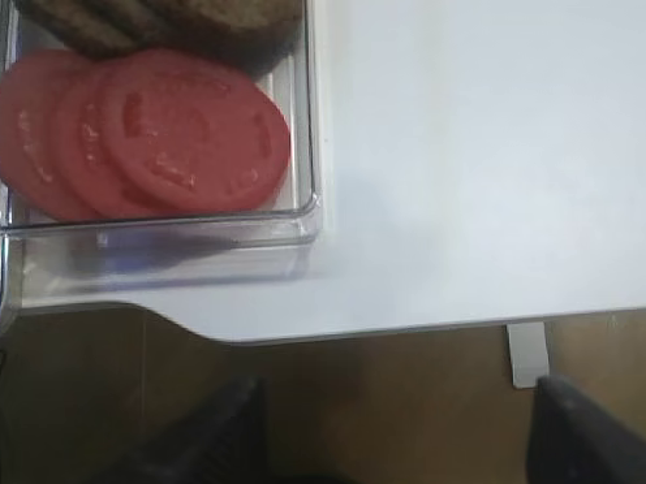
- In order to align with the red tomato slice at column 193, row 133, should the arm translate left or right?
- left
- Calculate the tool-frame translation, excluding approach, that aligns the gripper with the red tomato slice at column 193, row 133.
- 89 mm left; 30 mm up
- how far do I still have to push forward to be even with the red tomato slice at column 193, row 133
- roughly 180 mm
